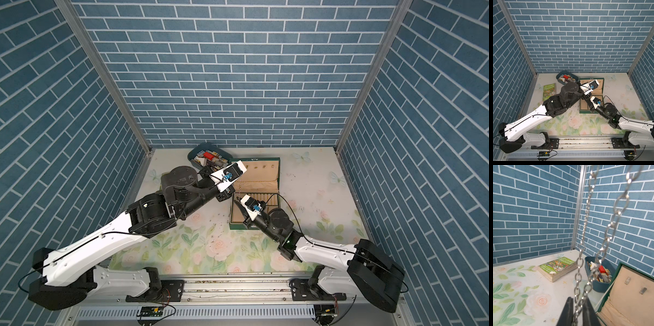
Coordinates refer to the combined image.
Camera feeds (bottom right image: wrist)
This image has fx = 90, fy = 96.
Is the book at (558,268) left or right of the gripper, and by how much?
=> Close to 9.8 cm to the left.
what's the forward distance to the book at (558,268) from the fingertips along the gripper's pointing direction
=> It's 34.0 cm.
